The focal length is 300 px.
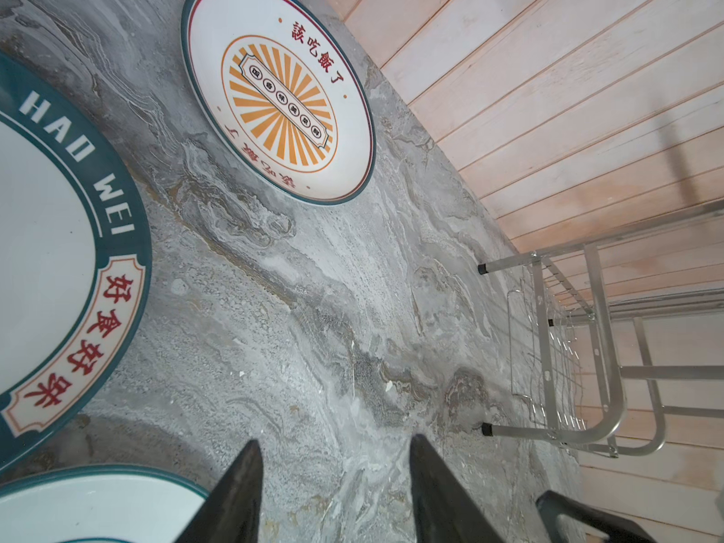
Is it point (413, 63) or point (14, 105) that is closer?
point (14, 105)

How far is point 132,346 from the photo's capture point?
16.7cm

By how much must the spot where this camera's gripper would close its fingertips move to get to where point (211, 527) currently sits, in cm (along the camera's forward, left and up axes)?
(-3.3, 2.2, 0.4)

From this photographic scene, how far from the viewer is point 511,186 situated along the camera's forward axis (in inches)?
22.25

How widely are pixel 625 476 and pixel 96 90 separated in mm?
998

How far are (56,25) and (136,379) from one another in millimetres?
208

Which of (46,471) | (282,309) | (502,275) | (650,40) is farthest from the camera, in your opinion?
(502,275)

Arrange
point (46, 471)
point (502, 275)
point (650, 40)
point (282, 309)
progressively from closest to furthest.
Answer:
point (46, 471), point (282, 309), point (650, 40), point (502, 275)

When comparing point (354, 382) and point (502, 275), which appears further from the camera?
point (502, 275)

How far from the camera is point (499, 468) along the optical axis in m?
0.435

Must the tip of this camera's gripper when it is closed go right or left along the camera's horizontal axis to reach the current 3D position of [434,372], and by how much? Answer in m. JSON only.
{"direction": "right", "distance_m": 0.094}

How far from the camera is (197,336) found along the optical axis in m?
0.194

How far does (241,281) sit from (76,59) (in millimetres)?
163

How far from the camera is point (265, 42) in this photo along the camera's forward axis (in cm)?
28.8

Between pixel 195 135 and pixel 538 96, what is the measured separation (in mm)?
443

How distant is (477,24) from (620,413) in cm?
43.7

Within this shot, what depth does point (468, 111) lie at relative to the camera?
1.541 feet

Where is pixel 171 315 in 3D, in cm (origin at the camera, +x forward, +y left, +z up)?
(18.5, 12.3, -2.7)

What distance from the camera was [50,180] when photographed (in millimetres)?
149

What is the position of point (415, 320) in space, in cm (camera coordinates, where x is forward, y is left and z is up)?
(36.7, -6.1, -5.5)

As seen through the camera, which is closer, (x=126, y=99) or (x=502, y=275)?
(x=126, y=99)

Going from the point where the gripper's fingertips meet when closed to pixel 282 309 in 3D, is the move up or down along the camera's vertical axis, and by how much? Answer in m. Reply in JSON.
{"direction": "up", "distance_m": 0.024}

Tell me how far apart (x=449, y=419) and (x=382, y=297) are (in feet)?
0.554

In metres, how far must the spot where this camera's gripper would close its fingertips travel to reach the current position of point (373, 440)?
0.214

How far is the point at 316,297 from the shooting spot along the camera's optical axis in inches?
10.65

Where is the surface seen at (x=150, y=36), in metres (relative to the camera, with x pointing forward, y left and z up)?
(0.214, 0.156, 0.160)

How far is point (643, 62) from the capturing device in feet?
1.312
